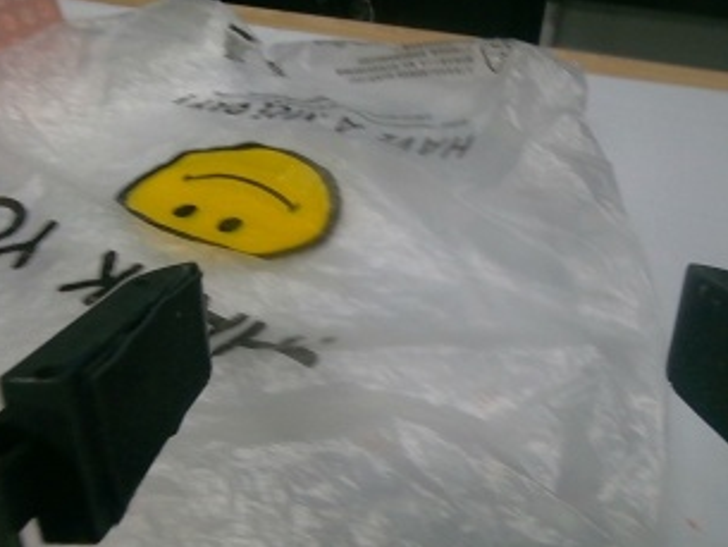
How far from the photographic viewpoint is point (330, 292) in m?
0.214

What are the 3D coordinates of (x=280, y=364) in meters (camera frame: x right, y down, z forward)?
(-0.030, 0.033, 0.189)

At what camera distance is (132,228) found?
0.820 feet

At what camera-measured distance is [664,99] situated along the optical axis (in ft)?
1.069

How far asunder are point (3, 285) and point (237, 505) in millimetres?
149

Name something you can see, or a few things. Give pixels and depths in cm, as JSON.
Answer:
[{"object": "bag", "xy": [368, 342], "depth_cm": 19.4}]

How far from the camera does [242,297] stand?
8.42 inches

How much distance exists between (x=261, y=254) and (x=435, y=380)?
9.8 centimetres

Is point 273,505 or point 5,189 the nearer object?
point 273,505

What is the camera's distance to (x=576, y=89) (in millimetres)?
242

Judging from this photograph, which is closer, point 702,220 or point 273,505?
point 273,505

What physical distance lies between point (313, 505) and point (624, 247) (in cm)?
16.4

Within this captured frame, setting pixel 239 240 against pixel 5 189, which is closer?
pixel 239 240

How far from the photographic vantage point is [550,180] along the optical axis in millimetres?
236

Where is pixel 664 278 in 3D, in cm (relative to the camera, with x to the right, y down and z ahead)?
(12.6, 0.2, 21.0)

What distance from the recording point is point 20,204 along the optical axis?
27.2 centimetres

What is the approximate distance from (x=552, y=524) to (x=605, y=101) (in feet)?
0.917

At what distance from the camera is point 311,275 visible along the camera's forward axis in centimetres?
22.2
